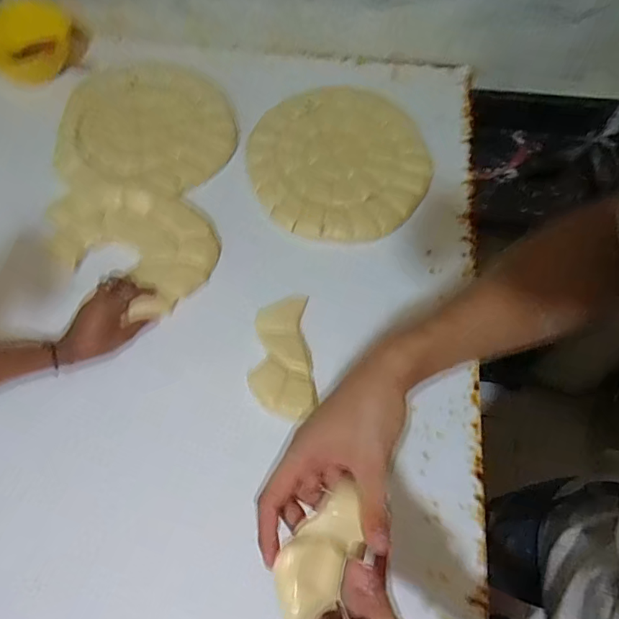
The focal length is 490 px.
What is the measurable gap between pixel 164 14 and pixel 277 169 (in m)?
0.436

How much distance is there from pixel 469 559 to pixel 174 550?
40.4cm

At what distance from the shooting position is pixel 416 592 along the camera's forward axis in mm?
500

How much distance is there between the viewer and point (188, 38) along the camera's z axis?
3.240 feet

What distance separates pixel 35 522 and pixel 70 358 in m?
0.227

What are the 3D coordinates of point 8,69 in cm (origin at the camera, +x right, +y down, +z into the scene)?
(-52.2, -41.2, 88.4)

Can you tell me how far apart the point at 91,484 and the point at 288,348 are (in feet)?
1.152

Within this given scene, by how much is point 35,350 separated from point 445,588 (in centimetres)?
54.1

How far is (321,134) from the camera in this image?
2.626 feet

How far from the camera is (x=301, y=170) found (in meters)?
0.768

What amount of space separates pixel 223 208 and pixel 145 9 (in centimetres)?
48.1

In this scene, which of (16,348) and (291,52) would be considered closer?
(16,348)

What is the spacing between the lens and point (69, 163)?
2.467 feet

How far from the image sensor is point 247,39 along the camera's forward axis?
947 millimetres

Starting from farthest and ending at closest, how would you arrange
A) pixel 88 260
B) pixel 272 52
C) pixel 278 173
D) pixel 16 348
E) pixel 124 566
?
1. pixel 272 52
2. pixel 278 173
3. pixel 88 260
4. pixel 124 566
5. pixel 16 348

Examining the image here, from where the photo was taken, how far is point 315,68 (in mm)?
965

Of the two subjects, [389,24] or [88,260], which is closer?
[88,260]

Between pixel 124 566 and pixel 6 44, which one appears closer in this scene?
pixel 124 566

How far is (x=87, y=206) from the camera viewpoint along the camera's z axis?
745 millimetres

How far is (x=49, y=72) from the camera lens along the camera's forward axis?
92.2cm

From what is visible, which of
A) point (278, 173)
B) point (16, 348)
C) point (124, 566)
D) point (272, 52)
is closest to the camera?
point (16, 348)

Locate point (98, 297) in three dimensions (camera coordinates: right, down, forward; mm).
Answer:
(-263, -13, 611)

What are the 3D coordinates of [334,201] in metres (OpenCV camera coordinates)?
(0.037, -0.157, 0.736)
